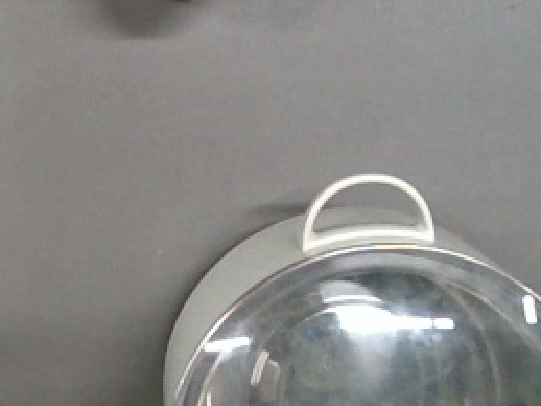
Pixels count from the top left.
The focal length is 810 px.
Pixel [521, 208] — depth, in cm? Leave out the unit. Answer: 58.7
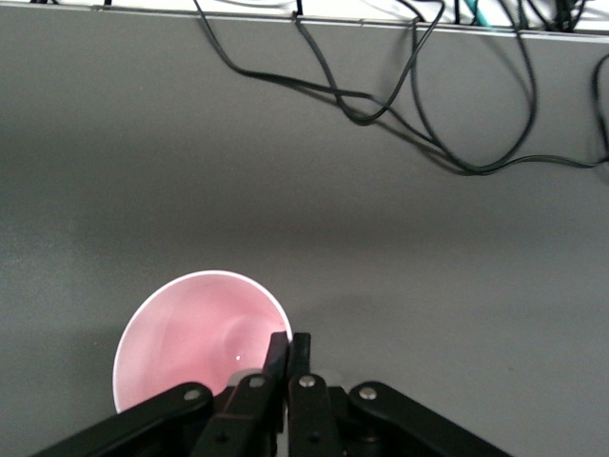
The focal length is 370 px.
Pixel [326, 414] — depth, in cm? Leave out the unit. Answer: 9.8
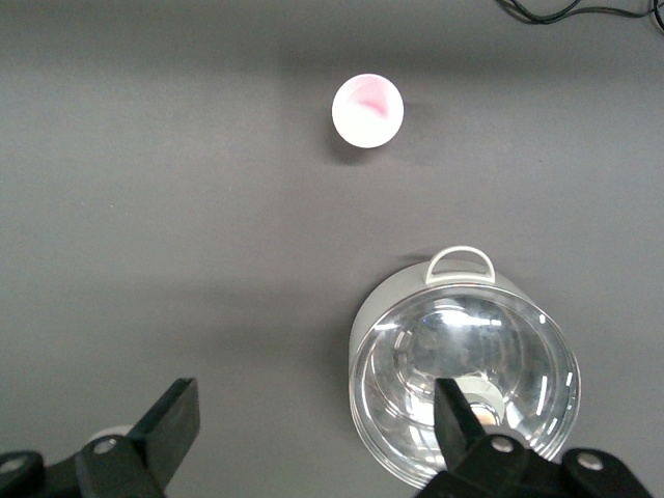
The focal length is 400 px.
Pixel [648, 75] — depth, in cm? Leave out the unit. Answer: 48.1
